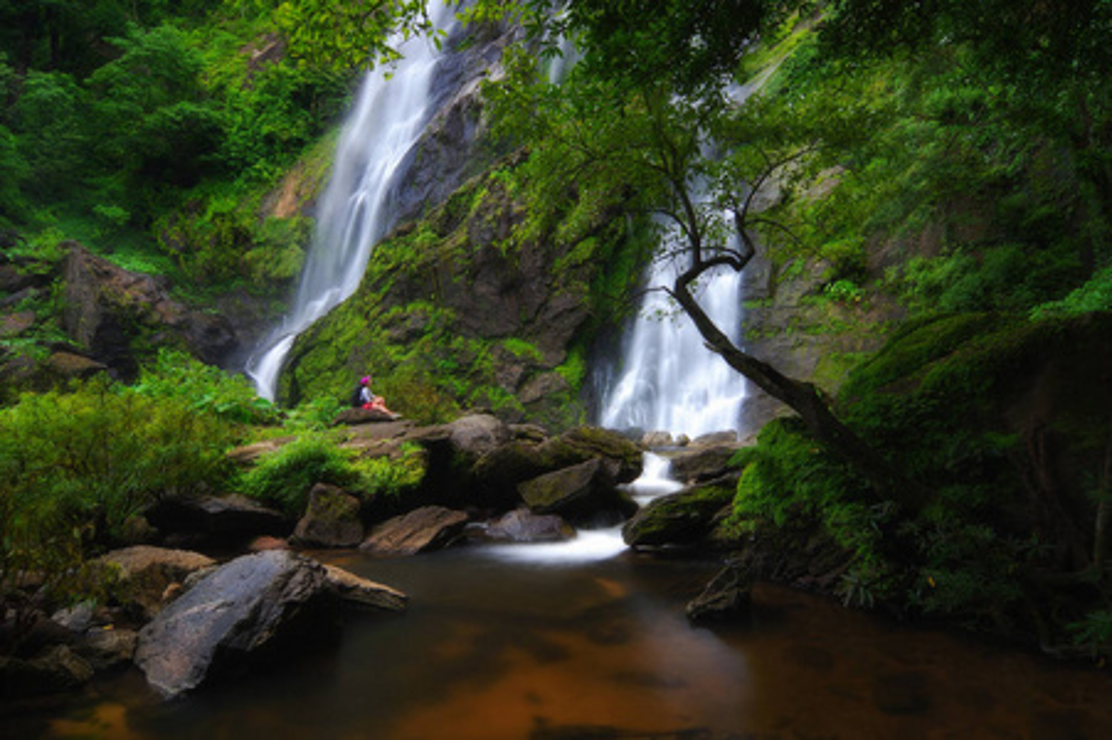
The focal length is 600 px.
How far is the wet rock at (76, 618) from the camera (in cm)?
469.1
